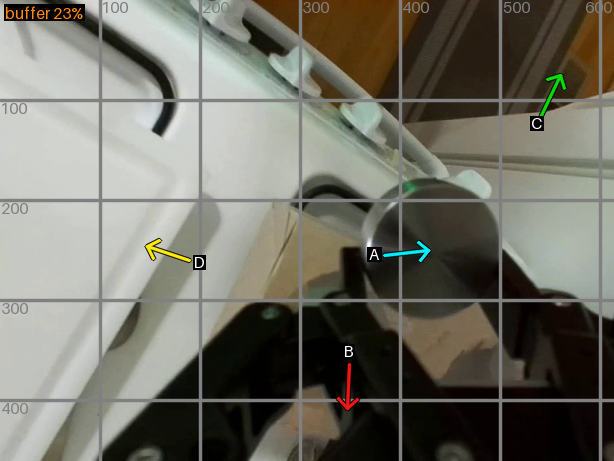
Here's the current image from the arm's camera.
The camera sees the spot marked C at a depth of 142.4 cm.
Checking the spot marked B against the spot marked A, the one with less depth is the spot marked B.
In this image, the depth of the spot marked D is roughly 28.4 cm.
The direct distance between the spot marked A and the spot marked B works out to 6.2 cm.
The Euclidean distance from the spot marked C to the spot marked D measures 152.5 cm.
